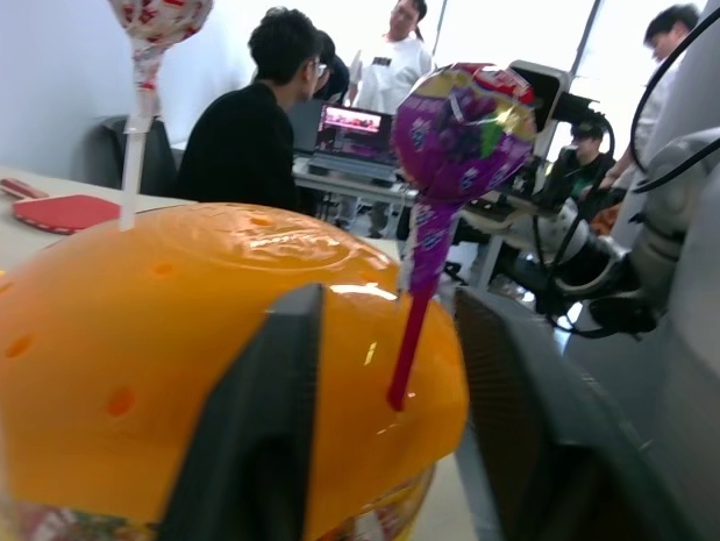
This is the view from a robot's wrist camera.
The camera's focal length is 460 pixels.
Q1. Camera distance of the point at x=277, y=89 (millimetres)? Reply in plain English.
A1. The depth of the point at x=277, y=89 is 1112 millimetres.

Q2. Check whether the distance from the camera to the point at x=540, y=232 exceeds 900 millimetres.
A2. No.

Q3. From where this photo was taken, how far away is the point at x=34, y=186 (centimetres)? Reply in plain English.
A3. From where the picture was taken, the point at x=34, y=186 is about 72.6 centimetres away.

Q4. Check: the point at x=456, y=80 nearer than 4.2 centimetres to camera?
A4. No.

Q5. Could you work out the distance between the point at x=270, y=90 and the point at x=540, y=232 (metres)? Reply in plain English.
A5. Measured point to point, the point at x=270, y=90 and the point at x=540, y=232 are 0.849 metres apart.

